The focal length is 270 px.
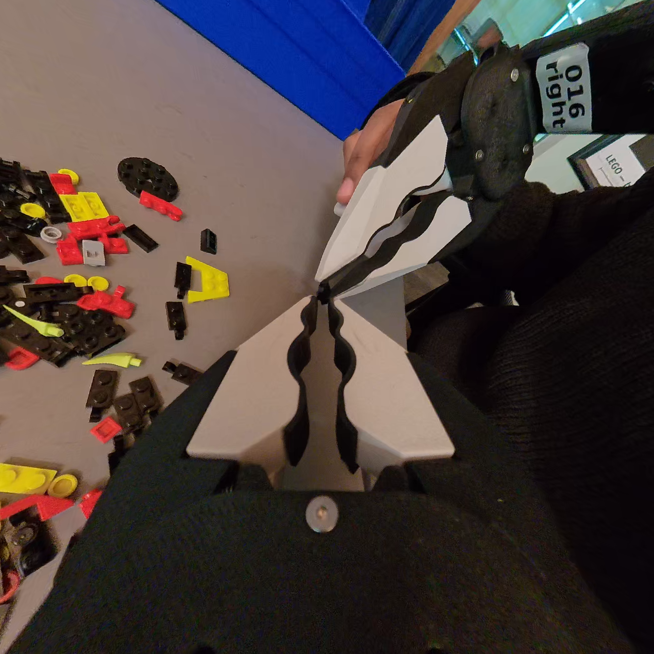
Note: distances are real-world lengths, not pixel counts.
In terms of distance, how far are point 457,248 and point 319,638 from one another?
0.186 meters

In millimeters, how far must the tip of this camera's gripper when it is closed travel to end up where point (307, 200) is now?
169

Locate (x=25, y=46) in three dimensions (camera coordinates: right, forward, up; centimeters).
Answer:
(-17.5, 15.9, 16.2)

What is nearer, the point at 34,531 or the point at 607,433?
the point at 34,531

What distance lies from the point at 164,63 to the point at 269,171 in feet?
0.364

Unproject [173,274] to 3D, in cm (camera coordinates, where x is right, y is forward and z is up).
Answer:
(-9.0, 16.1, 3.1)

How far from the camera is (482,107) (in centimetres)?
14.4

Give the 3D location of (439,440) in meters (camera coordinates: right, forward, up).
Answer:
(0.028, 0.067, -0.028)

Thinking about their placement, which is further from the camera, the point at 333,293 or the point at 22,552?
the point at 333,293

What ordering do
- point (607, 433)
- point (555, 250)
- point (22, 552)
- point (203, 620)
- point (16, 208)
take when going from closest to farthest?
point (203, 620)
point (22, 552)
point (16, 208)
point (607, 433)
point (555, 250)

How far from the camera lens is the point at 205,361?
6.03 inches

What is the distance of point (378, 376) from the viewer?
0.086m

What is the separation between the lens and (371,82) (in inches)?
12.42

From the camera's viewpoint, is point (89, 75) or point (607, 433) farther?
point (89, 75)

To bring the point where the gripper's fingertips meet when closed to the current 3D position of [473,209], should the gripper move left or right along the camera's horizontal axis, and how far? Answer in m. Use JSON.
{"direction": "right", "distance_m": 0.091}

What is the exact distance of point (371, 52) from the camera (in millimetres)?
289

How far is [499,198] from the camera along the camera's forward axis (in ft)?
0.568

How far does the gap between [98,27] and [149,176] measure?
134 mm

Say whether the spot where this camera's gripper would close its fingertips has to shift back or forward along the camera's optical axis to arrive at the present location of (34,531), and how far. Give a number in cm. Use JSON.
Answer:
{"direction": "back", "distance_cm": 6.0}

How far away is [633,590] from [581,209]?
33.7 centimetres

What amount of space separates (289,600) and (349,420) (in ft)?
0.121

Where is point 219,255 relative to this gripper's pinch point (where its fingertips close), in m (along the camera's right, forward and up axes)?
(-0.073, 0.033, 0.034)

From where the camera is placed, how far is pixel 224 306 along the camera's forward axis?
17.4 cm

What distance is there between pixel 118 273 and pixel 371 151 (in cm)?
16.3

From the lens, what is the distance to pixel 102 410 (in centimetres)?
11.8

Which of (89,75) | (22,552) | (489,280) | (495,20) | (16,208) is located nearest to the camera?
(22,552)

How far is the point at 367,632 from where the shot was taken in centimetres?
3.8
